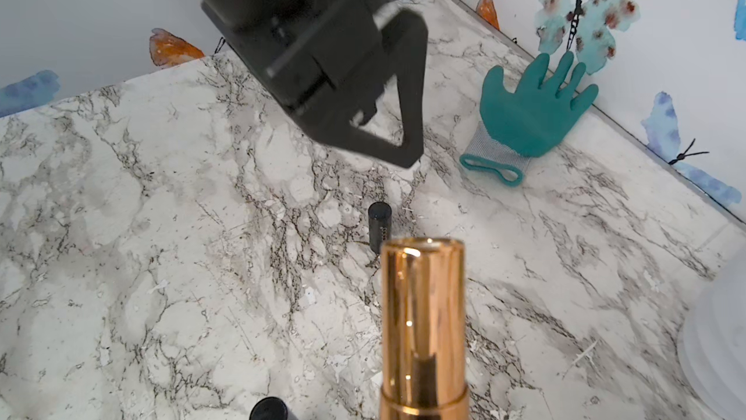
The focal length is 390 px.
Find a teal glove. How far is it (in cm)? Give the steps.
Location: (529, 117)
Opposite edges: (483, 80), (558, 143)
Apparent size = √((558 − 483)² + (143 − 80)²) = 98 px
Actual size ≈ 11.3 cm
Depth = focal length × actual size ÷ apparent size = 390 × 11.3 ÷ 98 = 45.0 cm
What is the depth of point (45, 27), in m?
0.44
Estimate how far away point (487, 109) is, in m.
0.45
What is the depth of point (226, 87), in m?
0.46
